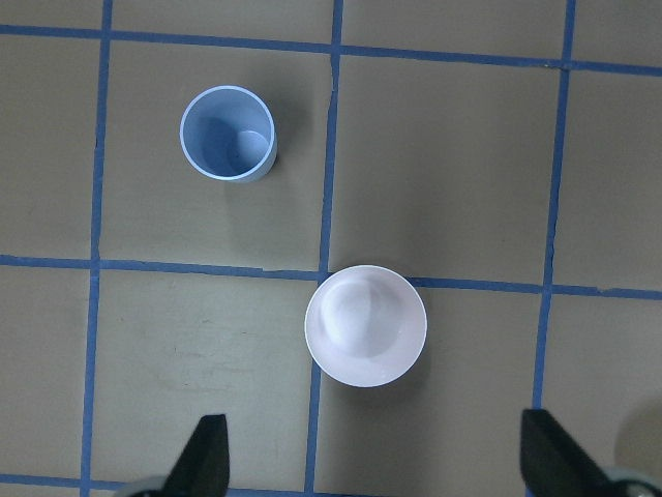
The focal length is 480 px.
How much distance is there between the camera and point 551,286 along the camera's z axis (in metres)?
0.51

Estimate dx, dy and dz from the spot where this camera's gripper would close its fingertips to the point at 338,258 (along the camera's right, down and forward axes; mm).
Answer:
(-8, -47, 352)

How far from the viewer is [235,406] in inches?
20.29

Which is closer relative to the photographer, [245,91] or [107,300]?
[245,91]

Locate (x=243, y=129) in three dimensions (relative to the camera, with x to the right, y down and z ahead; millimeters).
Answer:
(-97, -124, 506)

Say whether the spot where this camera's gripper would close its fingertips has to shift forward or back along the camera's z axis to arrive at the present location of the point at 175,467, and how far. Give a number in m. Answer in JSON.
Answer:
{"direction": "back", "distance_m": 0.045}

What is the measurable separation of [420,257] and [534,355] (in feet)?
0.54

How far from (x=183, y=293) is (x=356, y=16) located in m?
0.35

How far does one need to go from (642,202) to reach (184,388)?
53.2 centimetres

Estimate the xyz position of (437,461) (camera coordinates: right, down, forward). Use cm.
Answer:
(11.0, 23.2, 51.9)

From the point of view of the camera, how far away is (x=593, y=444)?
1.706 ft

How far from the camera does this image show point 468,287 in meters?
0.51

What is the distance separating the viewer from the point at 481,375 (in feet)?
1.70

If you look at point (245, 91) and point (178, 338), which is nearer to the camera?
point (245, 91)

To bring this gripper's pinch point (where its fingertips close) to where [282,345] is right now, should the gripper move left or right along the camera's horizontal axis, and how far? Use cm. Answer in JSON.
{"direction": "left", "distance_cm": 6.8}

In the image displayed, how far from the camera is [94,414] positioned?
0.51m

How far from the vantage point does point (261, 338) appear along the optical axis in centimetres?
51.4

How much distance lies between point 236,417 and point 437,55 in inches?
17.42

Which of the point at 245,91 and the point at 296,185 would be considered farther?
the point at 296,185

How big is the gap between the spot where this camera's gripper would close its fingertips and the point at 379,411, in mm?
377

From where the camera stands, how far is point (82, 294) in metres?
0.51

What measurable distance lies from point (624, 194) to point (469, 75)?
0.689ft

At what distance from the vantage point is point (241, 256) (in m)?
0.51

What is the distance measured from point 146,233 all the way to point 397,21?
1.144 feet

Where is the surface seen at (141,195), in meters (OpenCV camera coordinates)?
(-0.207, -0.056, 0.509)
